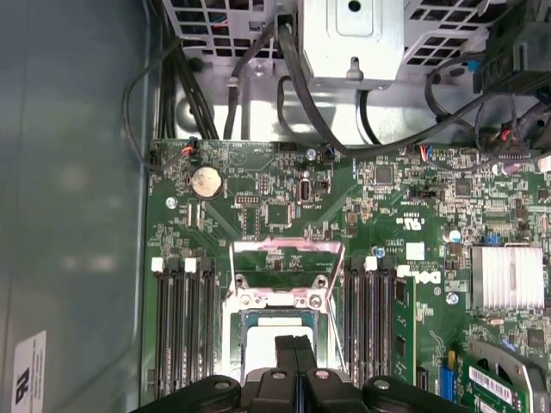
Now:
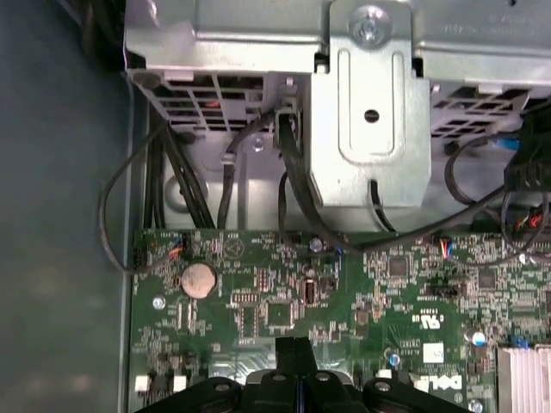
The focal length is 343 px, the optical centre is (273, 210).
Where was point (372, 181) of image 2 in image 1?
[354, 58]
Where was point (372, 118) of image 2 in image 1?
[355, 9]
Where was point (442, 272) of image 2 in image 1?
[422, 180]
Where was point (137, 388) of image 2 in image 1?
[152, 269]
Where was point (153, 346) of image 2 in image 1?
[166, 241]
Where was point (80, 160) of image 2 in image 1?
[109, 52]
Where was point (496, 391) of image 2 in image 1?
[470, 286]
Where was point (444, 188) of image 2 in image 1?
[425, 108]
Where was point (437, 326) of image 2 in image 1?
[419, 228]
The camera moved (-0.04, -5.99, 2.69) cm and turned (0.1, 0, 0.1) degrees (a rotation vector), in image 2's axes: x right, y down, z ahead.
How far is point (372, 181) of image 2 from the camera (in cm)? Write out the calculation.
Match in image 1: (354, 58)
Lens distortion: small
With the camera's turn undone = (354, 58) rotated by (-0.1, 0, -0.1) degrees = (354, 59)
Shift in y = 59 - 181 = -122 px
Pixels from centre = 59 - 210 = -151 px
Depth = (focal length * move down - pixels from centre * move ahead) / shift = (343 * (-5.99) - (-151) * 2.69) / (-122) = (-2054.57 - (-406.19)) / (-122) = -1648.38 / (-122) = 13.5 cm
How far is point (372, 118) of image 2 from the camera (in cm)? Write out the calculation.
Match in image 1: (355, 9)
Lens distortion: small
With the camera's turn undone = (355, 9) rotated by (-0.1, 0, -0.1) degrees = (355, 10)
Shift in y = 10 - 118 = -108 px
Pixels from centre = 10 - 210 = -200 px
Depth = (focal length * move down - pixels from centre * move ahead) / shift = (343 * (-5.99) - (-200) * 2.69) / (-108) = (-2054.57 - (-538)) / (-108) = -1516.57 / (-108) = 14.0 cm
